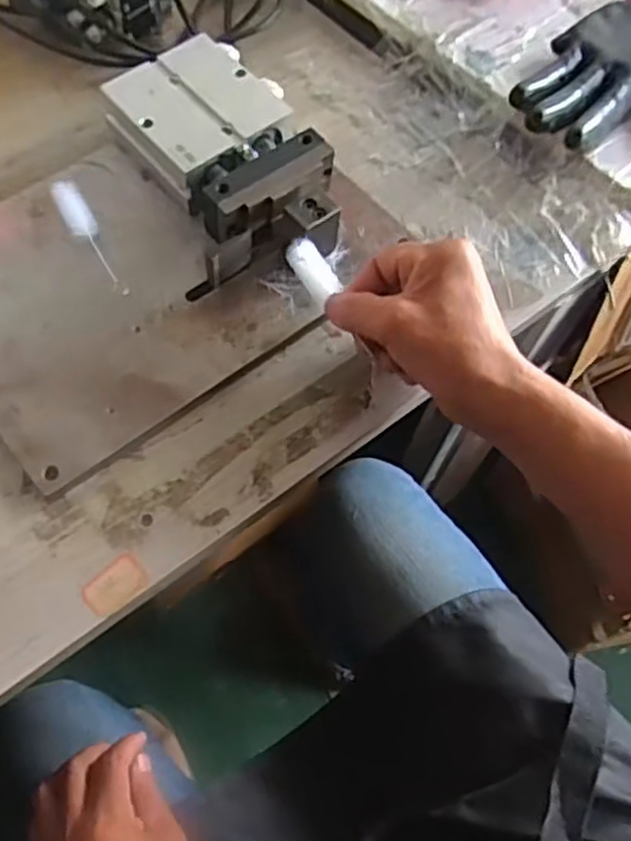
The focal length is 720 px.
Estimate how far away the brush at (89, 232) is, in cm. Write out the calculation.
Edge pixels: (65, 180), (123, 295)
Physical size parallel to the image plane ≈ 9.0 cm
Apparent size = sqrt((123 - 65)^2 + (295 - 180)^2) = 129 px
Depth = focal length * physical size / apparent size = 720 * 9.0 / 129 = 50.2 cm
